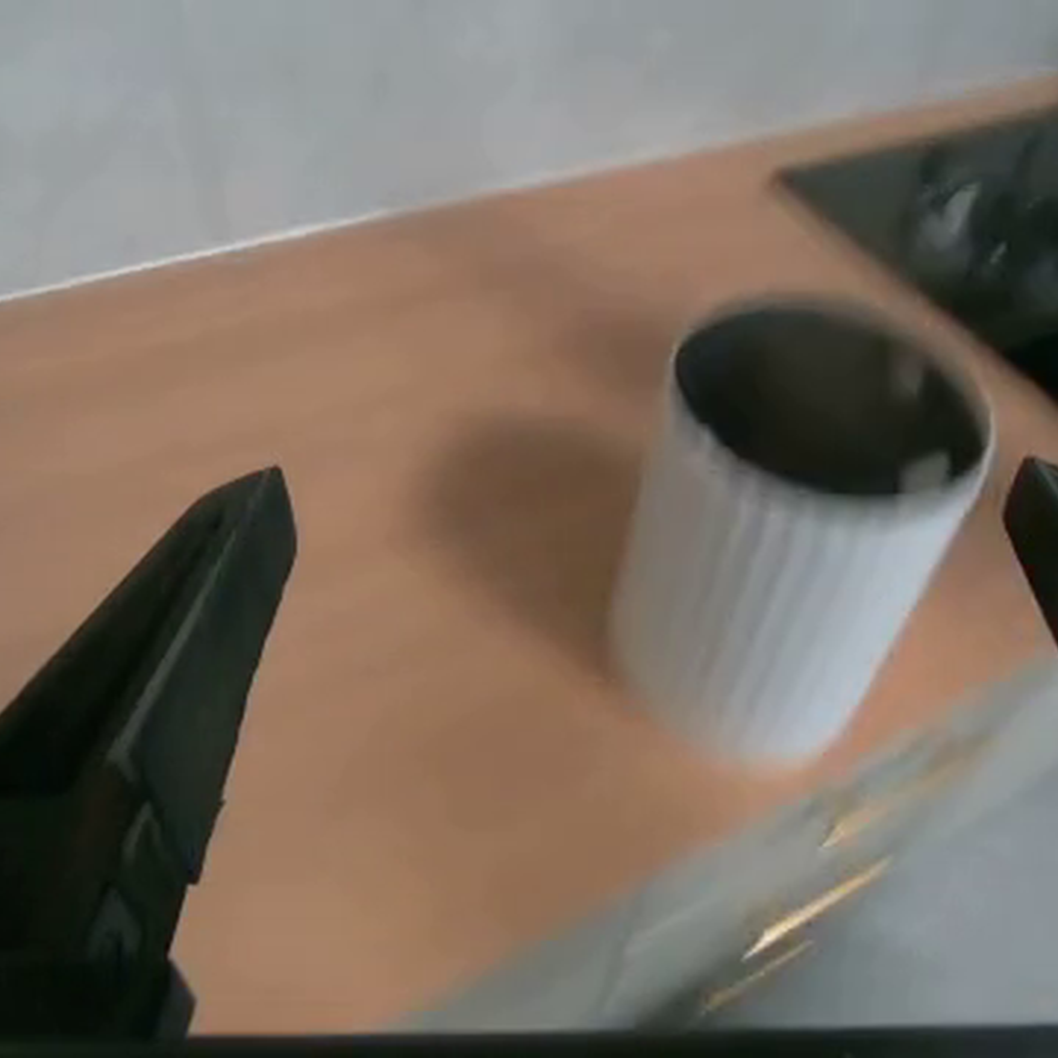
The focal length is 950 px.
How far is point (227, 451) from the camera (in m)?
0.639
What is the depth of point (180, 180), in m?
0.694
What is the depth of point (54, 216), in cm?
66.3
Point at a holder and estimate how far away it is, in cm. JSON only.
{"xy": [792, 559], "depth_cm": 38.2}
